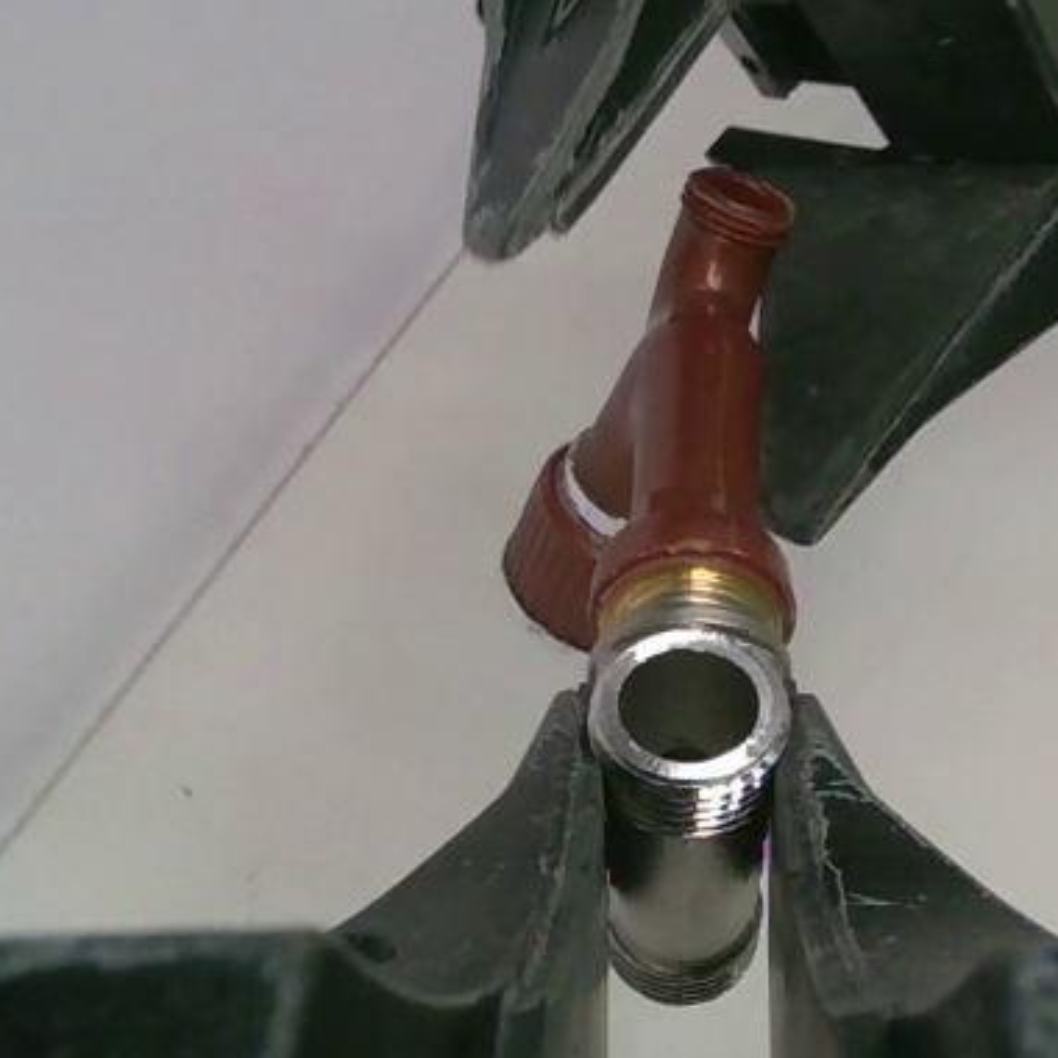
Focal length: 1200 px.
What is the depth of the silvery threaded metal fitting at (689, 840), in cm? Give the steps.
Actual size: about 5.4 cm
Endpoints: (689, 563), (689, 1000)
Apparent size = 1000 - 563 = 437 px
Distance = focal length * actual size / apparent size = 1200 * 5.4 / 437 = 14.8 cm
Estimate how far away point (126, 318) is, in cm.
65.7
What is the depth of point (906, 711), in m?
0.452
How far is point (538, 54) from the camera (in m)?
0.158
